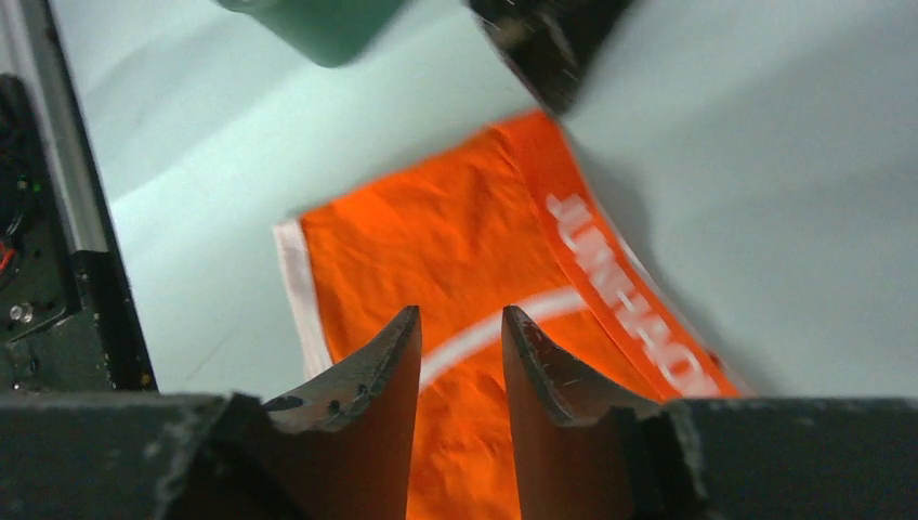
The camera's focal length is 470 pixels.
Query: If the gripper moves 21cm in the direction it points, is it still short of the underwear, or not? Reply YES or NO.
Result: NO
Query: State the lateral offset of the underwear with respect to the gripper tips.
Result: 1.0cm right
